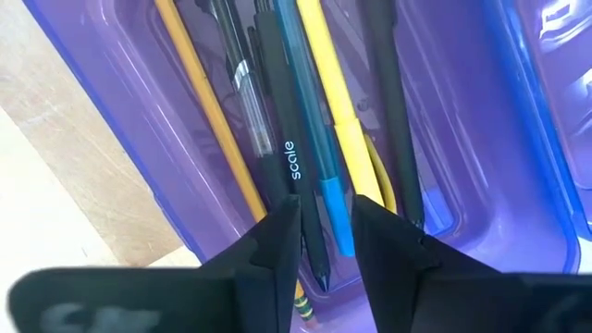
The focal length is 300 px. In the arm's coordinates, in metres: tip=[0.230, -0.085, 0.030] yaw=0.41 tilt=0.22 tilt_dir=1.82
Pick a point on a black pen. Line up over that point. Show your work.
Black pen: at (277, 158)
Going straight down, the gripper lands at: (315, 194)
Offset right in the picture ~ -0.018 m
Offset up in the picture ~ 0.017 m
Picture right, in the arm's axes = (cos(yaw), sin(yaw)) = (cos(0.41), sin(0.41)) = (0.917, 0.399)
Picture up, in the arm's axes = (-sin(yaw), cos(yaw)) = (-0.399, 0.917)
Move = offset right * picture right + offset up * picture up = -0.018 * (0.917, 0.399) + 0.017 * (-0.399, 0.917) = (-0.023, 0.008) m
New position = tip + move = (0.230, -0.085) + (-0.023, 0.008) = (0.207, -0.077) m
Distance to move = sqrt((-0.023)**2 + 0.008**2) = 0.024 m
Lined up before moving (within 0.02 m)? 0.024 >= 0.02, so no
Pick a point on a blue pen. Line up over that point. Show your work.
Blue pen: at (319, 158)
Going straight down, the gripper lands at: (315, 194)
Offset right in the picture ~ 0.002 m
Offset up in the picture ~ 0.017 m
Picture right, in the arm's axes = (cos(yaw), sin(yaw)) = (cos(0.41), sin(0.41)) = (0.917, 0.399)
Picture up, in the arm's axes = (-sin(yaw), cos(yaw)) = (-0.399, 0.917)
Move = offset right * picture right + offset up * picture up = 0.002 * (0.917, 0.399) + 0.017 * (-0.399, 0.917) = (-0.005, 0.016) m
New position = tip + move = (0.230, -0.085) + (-0.005, 0.016) = (0.225, -0.069) m
Distance to move = sqrt((-0.005)**2 + 0.016**2) = 0.017 m
Lined up before moving (within 0.02 m)? 0.017 < 0.02, so yes
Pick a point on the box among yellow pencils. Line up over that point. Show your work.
Box among yellow pencils: at (481, 176)
Going straight down, the gripper lands at: (315, 194)
Offset right in the picture ~ 0.087 m
Offset up in the picture ~ 0.007 m
Picture right, in the arm's axes = (cos(yaw), sin(yaw)) = (cos(0.41), sin(0.41)) = (0.917, 0.399)
Picture up, in the arm's axes = (-sin(yaw), cos(yaw)) = (-0.399, 0.917)
Move = offset right * picture right + offset up * picture up = 0.087 * (0.917, 0.399) + 0.007 * (-0.399, 0.917) = (0.077, 0.041) m
New position = tip + move = (0.230, -0.085) + (0.077, 0.041) = (0.307, -0.044) m
Distance to move = sqrt(0.077**2 + 0.041**2) = 0.087 m
Lined up before moving (within 0.02 m)? 0.087 >= 0.02, so no
